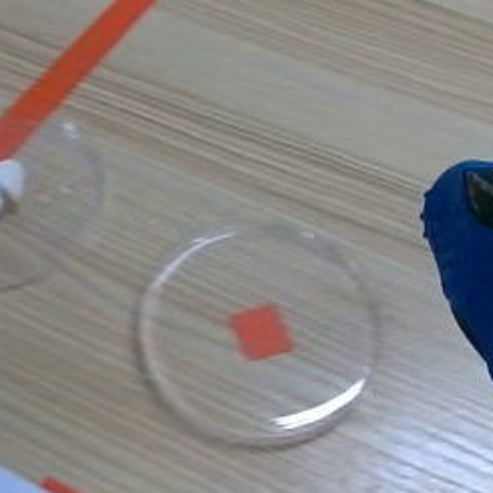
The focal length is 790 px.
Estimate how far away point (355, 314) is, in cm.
31.3
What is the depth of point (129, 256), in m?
0.327
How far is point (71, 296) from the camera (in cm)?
31.3
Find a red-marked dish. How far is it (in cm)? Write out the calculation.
Location: (260, 335)
Opposite edges: (137, 334), (377, 334)
Size in pixels = 377 - 137 = 240 px
Actual size: about 9.3 cm
Distance = focal length * actual size / size in pixels = 790 * 9.3 / 240 = 30.6 cm
